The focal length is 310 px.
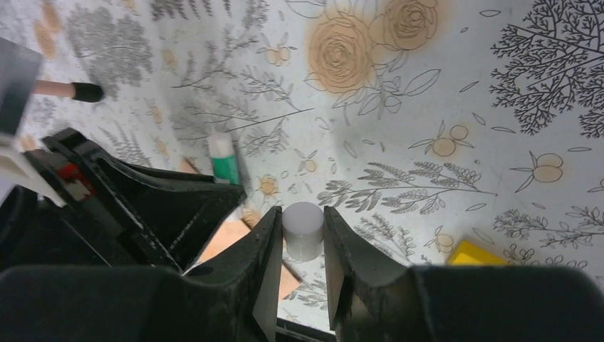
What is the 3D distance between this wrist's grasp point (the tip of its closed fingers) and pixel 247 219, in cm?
14.3

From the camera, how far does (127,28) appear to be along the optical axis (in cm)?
26.2

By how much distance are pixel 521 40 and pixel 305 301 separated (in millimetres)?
252

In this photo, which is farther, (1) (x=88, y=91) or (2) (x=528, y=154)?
(1) (x=88, y=91)

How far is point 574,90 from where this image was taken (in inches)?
5.08

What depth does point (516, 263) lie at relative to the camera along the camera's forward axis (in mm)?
176

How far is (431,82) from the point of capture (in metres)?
0.16

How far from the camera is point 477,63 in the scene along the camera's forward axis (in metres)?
0.14

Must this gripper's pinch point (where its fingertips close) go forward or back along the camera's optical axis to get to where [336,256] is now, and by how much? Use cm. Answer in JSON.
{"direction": "back", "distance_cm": 6.4}

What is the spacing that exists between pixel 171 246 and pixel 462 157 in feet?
0.60

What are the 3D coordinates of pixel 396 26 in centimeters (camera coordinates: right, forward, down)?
(4.6, 15.5, -7.5)

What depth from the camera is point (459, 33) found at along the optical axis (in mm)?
142

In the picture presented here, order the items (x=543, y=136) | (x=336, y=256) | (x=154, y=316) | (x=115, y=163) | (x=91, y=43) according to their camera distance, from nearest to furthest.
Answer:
(x=154, y=316) → (x=336, y=256) → (x=543, y=136) → (x=115, y=163) → (x=91, y=43)

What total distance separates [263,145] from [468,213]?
0.14 meters

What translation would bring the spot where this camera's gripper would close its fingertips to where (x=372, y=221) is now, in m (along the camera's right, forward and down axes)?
(0.047, 0.061, 0.014)

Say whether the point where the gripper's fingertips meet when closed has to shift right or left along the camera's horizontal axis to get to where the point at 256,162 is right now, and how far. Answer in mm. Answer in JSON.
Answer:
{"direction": "left", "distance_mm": 37}

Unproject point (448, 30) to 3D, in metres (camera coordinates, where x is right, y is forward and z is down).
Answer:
(0.067, 0.144, -0.068)

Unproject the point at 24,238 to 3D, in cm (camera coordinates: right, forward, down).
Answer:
(-13.9, 15.1, 3.2)

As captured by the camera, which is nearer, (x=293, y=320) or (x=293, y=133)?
(x=293, y=133)

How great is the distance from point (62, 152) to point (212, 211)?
10.1cm

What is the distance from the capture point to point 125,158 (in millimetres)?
357

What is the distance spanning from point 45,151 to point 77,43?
0.685 ft

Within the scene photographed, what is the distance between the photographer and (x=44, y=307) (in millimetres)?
31

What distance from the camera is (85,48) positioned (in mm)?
308

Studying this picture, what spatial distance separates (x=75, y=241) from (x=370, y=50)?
18.4 centimetres

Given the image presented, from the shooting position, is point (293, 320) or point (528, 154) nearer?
point (528, 154)

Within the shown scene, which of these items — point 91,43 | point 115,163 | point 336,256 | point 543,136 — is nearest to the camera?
point 336,256
